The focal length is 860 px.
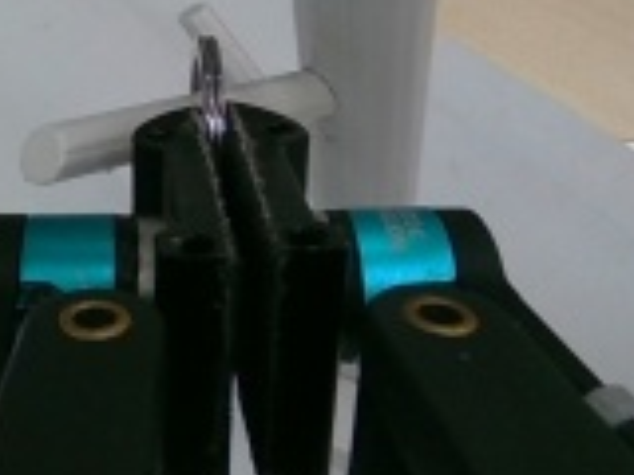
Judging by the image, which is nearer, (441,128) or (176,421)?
(176,421)

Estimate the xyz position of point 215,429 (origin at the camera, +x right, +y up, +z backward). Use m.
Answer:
(-0.010, -0.019, -0.087)

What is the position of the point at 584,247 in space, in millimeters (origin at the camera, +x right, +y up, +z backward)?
(74, -2, -271)

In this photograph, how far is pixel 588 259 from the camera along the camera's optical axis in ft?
0.882

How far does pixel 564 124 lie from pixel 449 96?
0.116 feet

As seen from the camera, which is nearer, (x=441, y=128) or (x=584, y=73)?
(x=441, y=128)

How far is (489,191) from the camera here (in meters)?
0.280

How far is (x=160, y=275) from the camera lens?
0.082 m

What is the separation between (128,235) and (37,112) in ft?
0.752

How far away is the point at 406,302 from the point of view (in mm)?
78

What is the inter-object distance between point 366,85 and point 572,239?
0.163 meters

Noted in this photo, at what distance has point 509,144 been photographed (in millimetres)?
289

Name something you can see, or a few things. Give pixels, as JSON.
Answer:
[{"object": "small metal ring", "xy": [204, 81]}]

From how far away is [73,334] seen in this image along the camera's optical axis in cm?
6.9

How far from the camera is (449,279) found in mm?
89

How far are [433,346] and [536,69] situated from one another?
0.269 metres

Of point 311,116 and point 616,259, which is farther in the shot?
point 616,259

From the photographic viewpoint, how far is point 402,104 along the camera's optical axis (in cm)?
13.3
